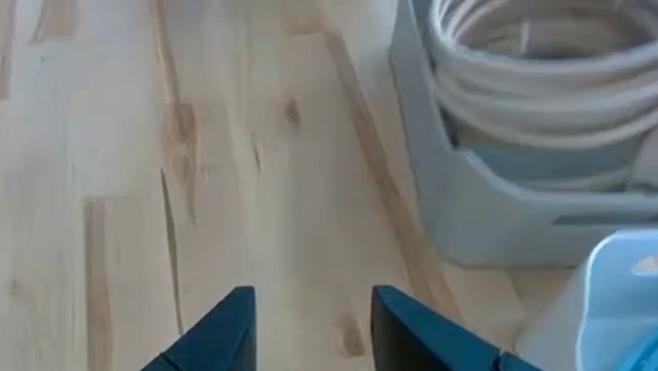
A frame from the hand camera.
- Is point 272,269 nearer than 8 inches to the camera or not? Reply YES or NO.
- NO
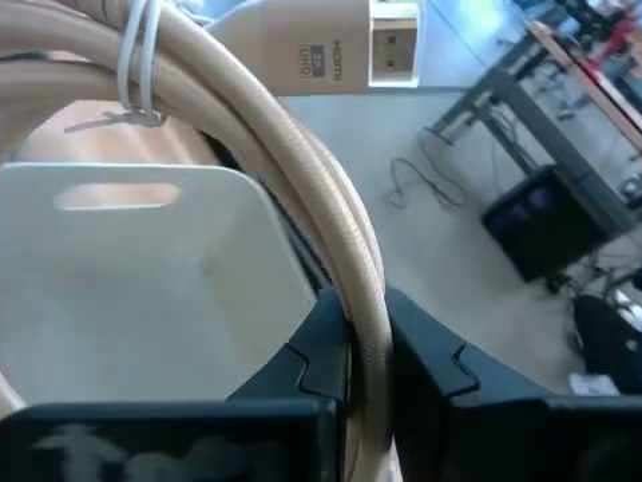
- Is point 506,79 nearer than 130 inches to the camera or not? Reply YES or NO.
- YES
